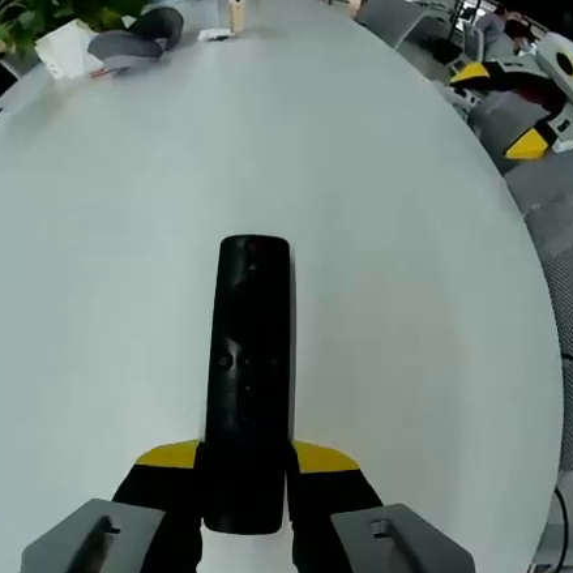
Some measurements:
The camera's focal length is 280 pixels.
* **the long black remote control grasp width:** 3.4 centimeters
